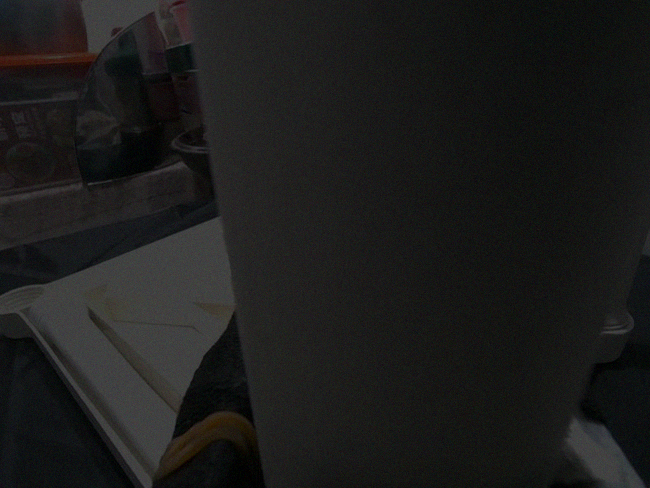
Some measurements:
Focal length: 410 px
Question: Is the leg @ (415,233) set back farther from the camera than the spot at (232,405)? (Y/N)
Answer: N

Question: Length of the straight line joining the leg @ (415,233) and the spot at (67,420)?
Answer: 39.0 cm

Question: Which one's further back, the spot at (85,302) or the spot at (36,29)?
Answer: The spot at (36,29)

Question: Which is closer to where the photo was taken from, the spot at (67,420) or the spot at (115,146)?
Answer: The spot at (67,420)

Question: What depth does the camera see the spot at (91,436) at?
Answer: 31.7 cm

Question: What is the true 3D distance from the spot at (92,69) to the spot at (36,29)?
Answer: 13.4 cm

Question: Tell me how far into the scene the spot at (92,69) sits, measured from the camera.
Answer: 90.6 cm

